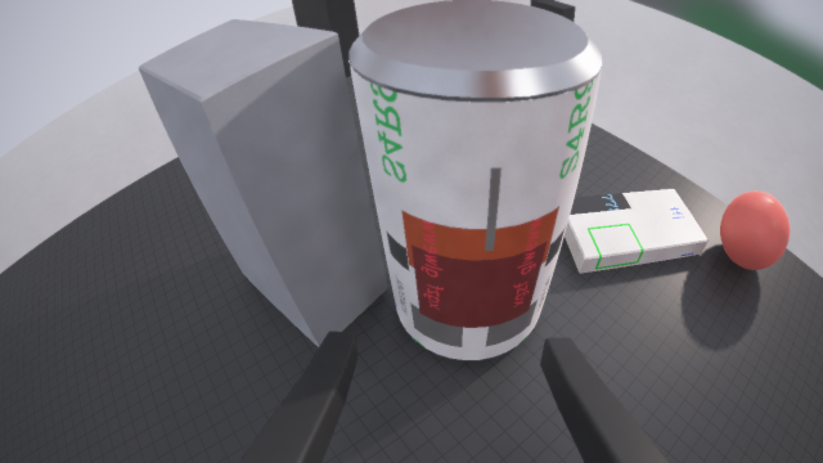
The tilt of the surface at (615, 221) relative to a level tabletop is 0 degrees.
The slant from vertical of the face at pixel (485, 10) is 90 degrees.
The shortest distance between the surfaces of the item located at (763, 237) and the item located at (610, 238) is 0.4 inches.
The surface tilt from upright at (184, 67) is 90 degrees.
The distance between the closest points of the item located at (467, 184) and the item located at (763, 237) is 4.3 inches.
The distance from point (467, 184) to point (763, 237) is 6.8 inches.
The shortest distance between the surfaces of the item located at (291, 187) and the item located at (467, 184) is 0.2 inches.
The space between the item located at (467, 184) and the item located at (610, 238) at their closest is 0.9 inches.
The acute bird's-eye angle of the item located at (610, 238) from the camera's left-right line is 4 degrees.
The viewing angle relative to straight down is 44 degrees.
